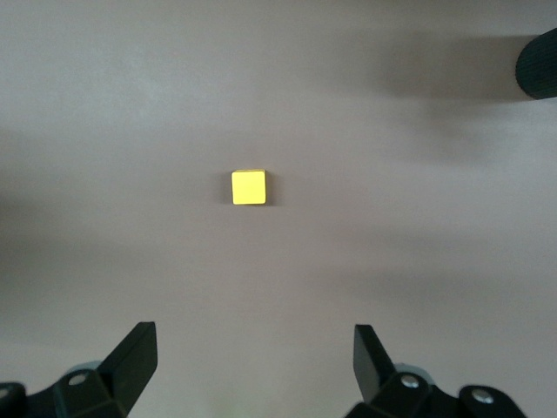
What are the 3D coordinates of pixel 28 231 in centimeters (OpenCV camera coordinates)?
(-44.3, 3.7, 58.5)

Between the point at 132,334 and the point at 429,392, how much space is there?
11.0 centimetres

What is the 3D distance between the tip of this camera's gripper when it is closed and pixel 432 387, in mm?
83

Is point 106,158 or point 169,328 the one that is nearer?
point 106,158

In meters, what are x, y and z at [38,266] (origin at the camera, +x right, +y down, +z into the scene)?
(-0.433, 0.100, 0.597)

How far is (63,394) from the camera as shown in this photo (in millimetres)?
99

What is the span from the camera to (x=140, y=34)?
20.58 inches

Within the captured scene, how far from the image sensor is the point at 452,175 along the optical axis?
0.553 m

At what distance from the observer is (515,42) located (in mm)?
514

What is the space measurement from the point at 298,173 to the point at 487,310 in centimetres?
41.7

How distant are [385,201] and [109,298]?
0.518m

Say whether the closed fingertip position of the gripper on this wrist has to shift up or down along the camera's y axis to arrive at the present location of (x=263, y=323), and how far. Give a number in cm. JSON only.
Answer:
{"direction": "down", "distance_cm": 14.5}

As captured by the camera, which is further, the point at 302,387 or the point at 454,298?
the point at 302,387

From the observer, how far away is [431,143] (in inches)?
21.44

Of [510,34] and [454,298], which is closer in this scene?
[510,34]

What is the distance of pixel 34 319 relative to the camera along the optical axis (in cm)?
61.7

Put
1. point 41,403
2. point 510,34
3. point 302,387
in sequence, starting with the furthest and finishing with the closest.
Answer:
point 302,387
point 510,34
point 41,403

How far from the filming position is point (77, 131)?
0.552 metres

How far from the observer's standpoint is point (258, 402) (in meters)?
0.639

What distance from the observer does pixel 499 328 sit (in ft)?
1.970

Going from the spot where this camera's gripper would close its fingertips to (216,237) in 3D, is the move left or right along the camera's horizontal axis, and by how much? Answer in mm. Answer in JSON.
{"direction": "left", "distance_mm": 100}

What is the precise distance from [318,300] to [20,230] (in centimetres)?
53.9

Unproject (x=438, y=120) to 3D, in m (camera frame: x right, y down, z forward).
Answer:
(0.253, -0.144, 0.538)

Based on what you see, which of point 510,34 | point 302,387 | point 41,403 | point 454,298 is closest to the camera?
point 41,403

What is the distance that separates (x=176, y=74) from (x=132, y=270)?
0.342 metres

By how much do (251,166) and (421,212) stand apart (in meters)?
0.296

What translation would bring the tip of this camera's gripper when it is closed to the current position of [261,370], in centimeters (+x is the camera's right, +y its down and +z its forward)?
(-2.5, 23.9, 46.2)
